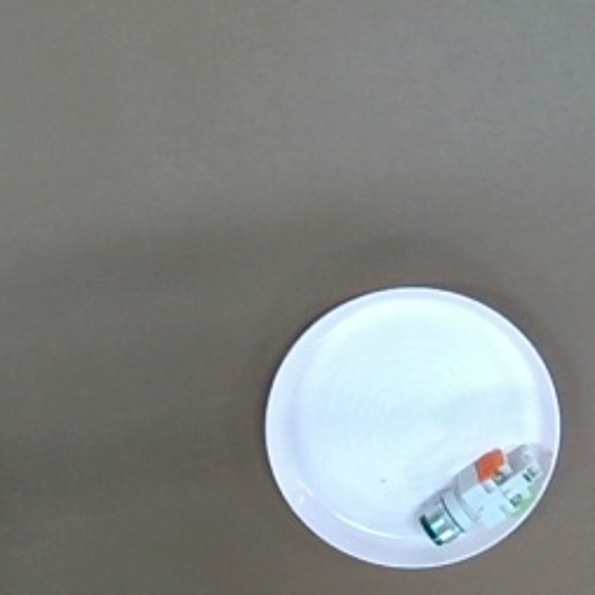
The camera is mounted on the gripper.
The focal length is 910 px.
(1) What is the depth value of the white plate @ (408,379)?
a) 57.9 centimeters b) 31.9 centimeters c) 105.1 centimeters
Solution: a) 57.9 centimeters
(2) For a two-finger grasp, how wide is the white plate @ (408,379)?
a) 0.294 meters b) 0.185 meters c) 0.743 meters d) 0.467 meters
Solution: b) 0.185 meters
